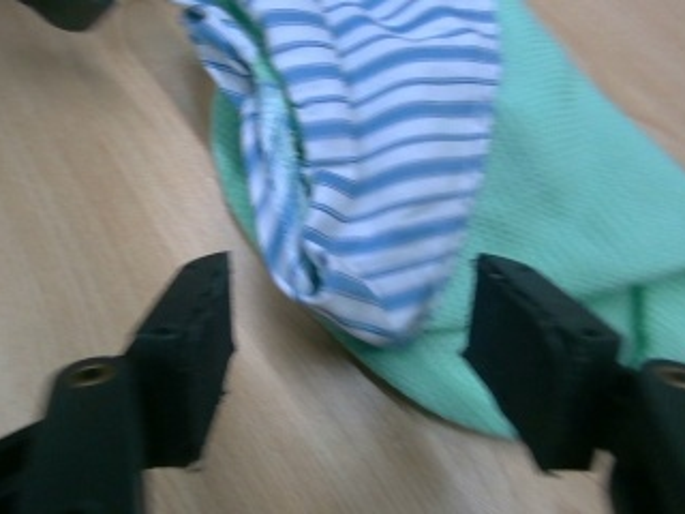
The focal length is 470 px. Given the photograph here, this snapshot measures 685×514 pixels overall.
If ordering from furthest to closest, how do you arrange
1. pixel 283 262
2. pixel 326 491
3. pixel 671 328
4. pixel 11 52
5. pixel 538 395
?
1. pixel 11 52
2. pixel 671 328
3. pixel 326 491
4. pixel 283 262
5. pixel 538 395

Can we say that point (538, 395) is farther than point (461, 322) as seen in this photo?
No

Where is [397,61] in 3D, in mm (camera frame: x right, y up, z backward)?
(15, 54, -129)

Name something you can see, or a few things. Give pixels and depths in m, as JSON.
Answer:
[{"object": "green cloth", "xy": [587, 215], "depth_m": 0.149}, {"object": "striped cloth", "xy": [382, 138], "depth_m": 0.116}]

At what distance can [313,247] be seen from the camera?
97 mm

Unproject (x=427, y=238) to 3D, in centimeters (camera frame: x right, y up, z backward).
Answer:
(1.9, 0.4, -10.9)

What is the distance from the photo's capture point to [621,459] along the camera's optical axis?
68mm

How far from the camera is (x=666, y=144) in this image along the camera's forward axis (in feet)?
0.572

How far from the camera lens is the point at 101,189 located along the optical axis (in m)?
0.147

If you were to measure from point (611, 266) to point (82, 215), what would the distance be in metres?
0.162

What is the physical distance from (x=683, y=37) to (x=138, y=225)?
0.224 meters

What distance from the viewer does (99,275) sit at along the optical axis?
0.136 m

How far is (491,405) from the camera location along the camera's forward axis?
0.128 m

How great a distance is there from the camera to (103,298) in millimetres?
133

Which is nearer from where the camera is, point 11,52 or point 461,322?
point 461,322

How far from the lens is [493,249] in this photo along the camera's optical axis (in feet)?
0.461

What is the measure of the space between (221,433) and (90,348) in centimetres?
4.5

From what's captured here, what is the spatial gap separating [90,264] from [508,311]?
11.9 centimetres
